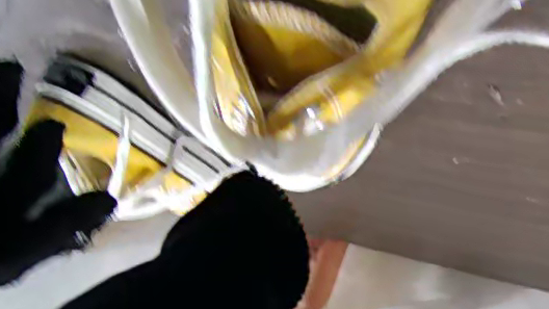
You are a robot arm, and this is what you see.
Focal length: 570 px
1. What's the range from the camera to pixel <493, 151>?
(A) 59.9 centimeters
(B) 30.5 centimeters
B
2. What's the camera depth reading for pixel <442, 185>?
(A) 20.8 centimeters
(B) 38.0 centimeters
B
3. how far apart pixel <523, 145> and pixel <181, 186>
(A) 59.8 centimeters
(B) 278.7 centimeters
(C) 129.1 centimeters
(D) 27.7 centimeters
D
